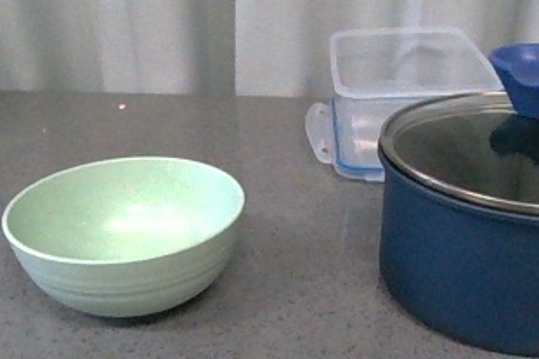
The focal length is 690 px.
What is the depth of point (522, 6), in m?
0.71
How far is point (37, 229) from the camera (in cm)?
40.2
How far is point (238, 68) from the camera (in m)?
0.74
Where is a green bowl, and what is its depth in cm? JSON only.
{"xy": [122, 236], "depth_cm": 44.7}
